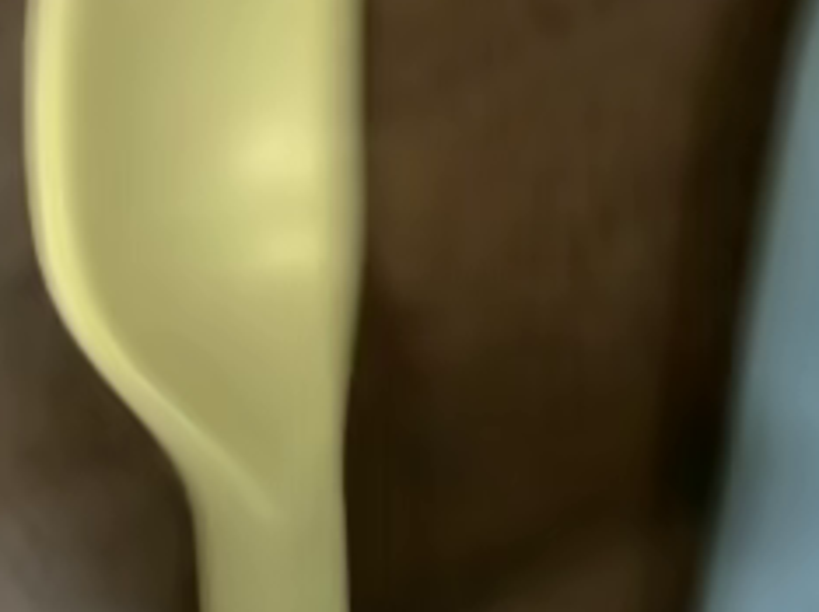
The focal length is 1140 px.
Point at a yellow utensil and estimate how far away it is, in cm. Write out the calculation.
Location: (194, 36)
Opposite edges: (73, 327), (353, 333)
Size in the image = sqrt((353 - 73)^2 + (333 - 327)^2) = 280 px
Actual size ≈ 2.1 cm
Depth = focal length * actual size / size in the image = 1140 * 2.1 / 280 = 8.6 cm
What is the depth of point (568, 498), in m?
0.096
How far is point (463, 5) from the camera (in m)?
0.082
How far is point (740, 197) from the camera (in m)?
0.088
